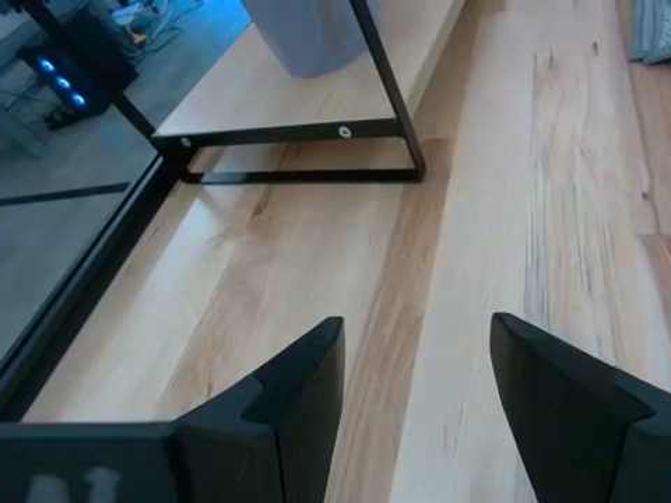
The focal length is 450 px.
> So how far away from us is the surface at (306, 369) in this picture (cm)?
Approximately 7.5cm
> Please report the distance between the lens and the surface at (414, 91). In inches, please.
Approximately 9.6in
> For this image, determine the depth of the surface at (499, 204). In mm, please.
Approximately 230mm
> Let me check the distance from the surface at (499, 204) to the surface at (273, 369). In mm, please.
Approximately 186mm
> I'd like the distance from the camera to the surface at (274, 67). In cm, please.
Approximately 32.6cm
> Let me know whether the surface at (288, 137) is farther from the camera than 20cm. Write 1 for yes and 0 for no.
1
